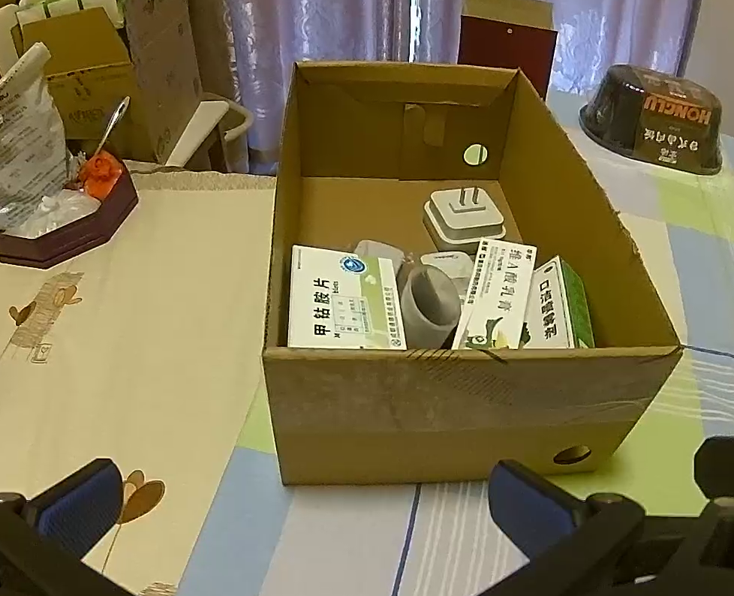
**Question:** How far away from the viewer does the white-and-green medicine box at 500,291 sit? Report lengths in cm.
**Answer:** The white-and-green medicine box at 500,291 sits about 34.5 centimetres away.

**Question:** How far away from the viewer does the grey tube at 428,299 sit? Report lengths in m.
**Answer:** The grey tube at 428,299 sits about 0.357 metres away.

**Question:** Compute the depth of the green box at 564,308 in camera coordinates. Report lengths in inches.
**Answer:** It's 13.1 inches away.

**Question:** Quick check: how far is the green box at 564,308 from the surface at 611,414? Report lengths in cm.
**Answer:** Around 7.5 centimetres.

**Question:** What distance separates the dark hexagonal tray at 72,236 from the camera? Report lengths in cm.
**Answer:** I'd say 87.4 centimetres.

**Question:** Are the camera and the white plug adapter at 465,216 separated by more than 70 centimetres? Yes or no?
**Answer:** no

